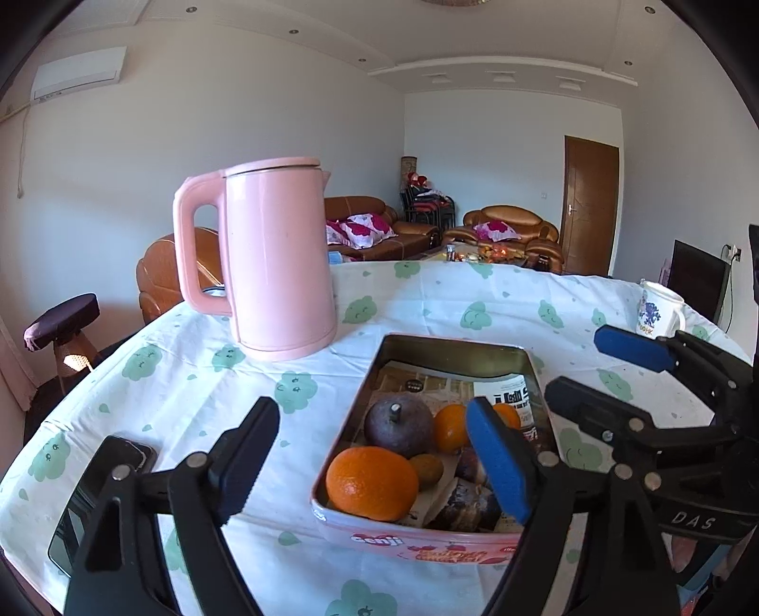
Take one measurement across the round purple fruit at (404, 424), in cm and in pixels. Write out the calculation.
Real size: about 4.9 cm
Edges: (363, 426), (434, 424)
Size in the image = sqrt((434 - 363)^2 + (426 - 424)^2) = 71 px
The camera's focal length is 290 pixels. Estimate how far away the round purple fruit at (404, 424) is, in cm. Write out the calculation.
Depth = focal length * real size / size in the image = 290 * 4.9 / 71 = 20.0 cm
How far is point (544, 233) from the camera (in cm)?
313.2
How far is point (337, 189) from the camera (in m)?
3.216
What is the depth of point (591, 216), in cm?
304.8
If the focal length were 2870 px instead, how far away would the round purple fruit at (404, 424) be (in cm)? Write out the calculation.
Depth = focal length * real size / size in the image = 2870 * 4.9 / 71 = 198.1 cm
